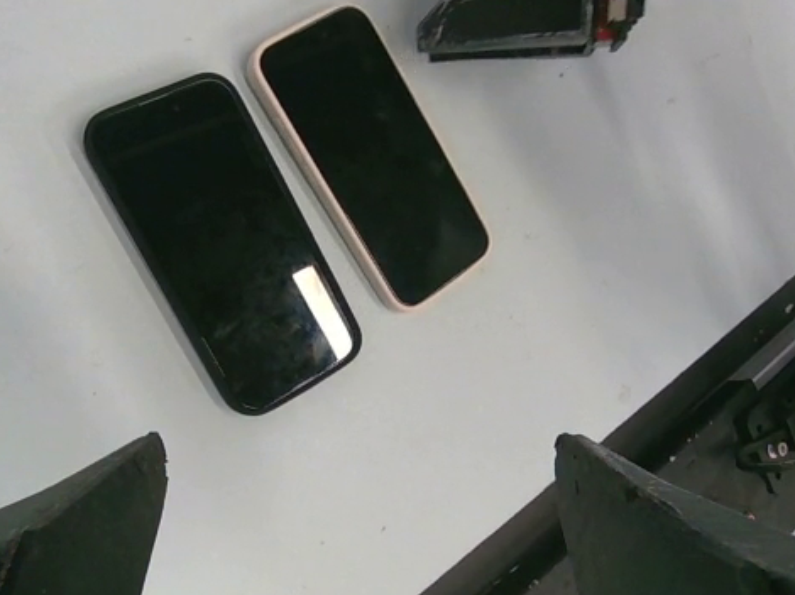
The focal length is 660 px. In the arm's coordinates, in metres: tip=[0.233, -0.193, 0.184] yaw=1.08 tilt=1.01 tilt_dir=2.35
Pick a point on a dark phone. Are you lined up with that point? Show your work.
Dark phone: pixel (339, 90)
Where the gripper would land if lowered straight down: (205, 434)
Gap right in the picture ≈ 0.062 m
Gap up in the picture ≈ 0.171 m
Picture right, in the arm's axes = (cos(yaw), sin(yaw)) = (cos(1.08), sin(1.08)) = (0.471, 0.882)
Picture up, in the arm's axes = (-sin(yaw), cos(yaw)) = (-0.882, 0.471)
Move = gap right × picture right + gap up × picture up = 0.062 × (0.471, 0.882) + 0.171 × (-0.882, 0.471) = (-0.122, 0.135) m
Goal = tip + move = (0.233, -0.193) + (-0.122, 0.135) = (0.111, -0.058) m
Length of the move = √((-0.122)² + 0.135²) = 0.182 m
Lined up (within 0.02 m)? 0.182 ≥ 0.02, so no
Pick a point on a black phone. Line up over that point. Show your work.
Black phone: pixel (193, 183)
Where the gripper would land if lowered straight down: (205, 434)
Gap right in the picture ≈ -0.009 m
Gap up in the picture ≈ 0.114 m
Picture right, in the arm's axes = (cos(yaw), sin(yaw)) = (cos(1.08), sin(1.08)) = (0.471, 0.882)
Picture up, in the arm's axes = (-sin(yaw), cos(yaw)) = (-0.882, 0.471)
Move = gap right × picture right + gap up × picture up = -0.009 × (0.471, 0.882) + 0.114 × (-0.882, 0.471) = (-0.105, 0.046) m
Goal = tip + move = (0.233, -0.193) + (-0.105, 0.046) = (0.128, -0.147) m
Length of the move = √((-0.105)² + 0.046²) = 0.115 m
Lined up before the move (within 0.02 m)? 0.115 ≥ 0.02, so no
